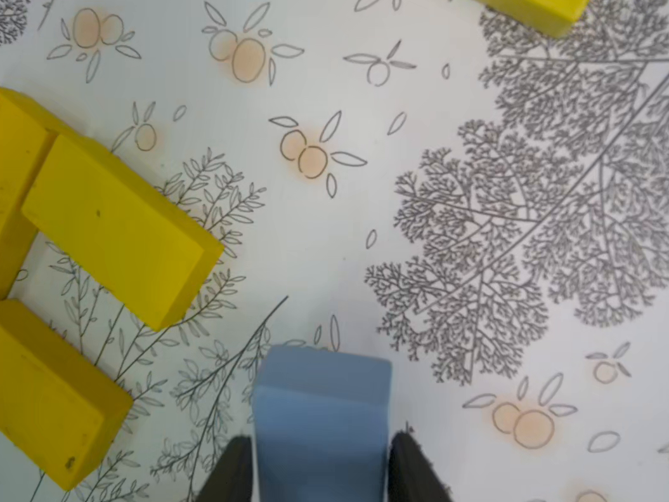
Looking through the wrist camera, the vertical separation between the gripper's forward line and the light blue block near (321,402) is 2.1 cm up.
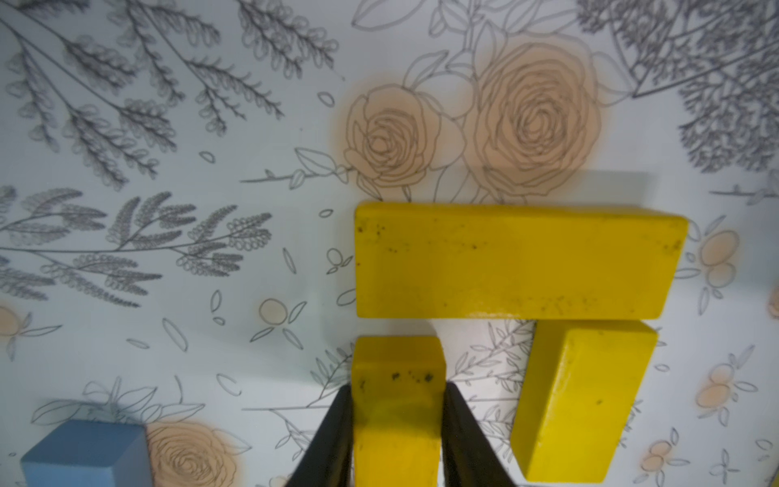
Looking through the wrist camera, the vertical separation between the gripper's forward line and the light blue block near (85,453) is 1.4 cm down.
